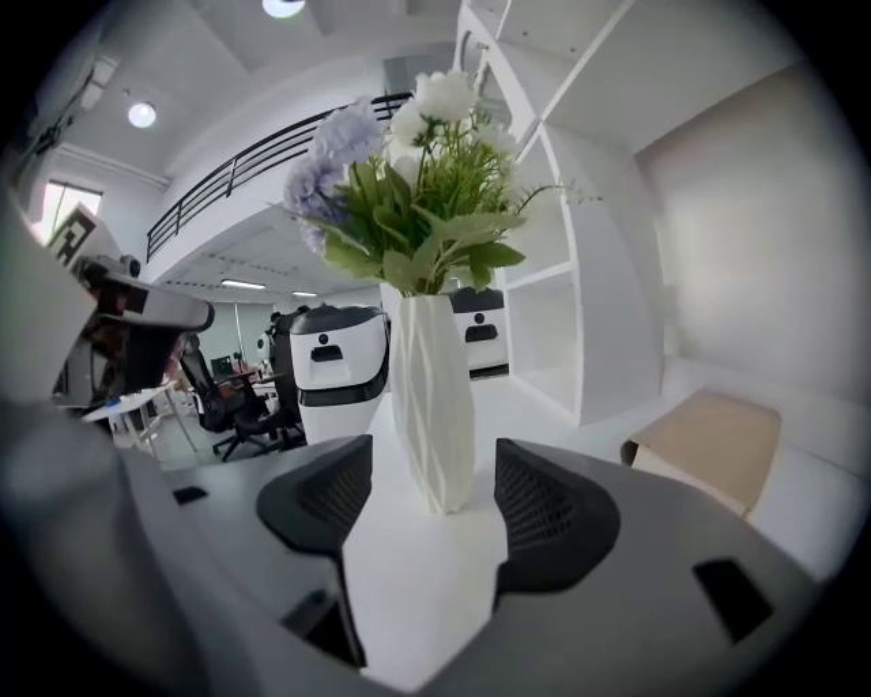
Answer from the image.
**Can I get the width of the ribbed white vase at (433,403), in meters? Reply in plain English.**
Around 0.072 metres across.

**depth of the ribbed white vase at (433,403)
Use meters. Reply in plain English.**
I'd estimate 0.165 metres.

